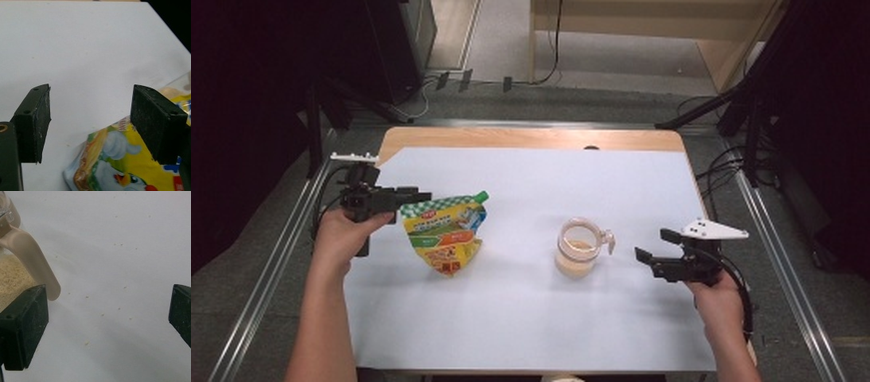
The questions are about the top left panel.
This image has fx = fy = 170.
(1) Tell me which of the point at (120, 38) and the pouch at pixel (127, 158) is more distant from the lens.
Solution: point at (120, 38)
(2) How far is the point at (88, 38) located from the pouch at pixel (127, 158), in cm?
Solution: 26.2
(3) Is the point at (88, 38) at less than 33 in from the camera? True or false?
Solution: True.
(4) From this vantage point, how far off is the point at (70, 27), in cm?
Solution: 33.0
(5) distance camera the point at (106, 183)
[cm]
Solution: 15.0
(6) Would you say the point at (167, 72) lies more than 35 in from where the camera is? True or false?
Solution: False.
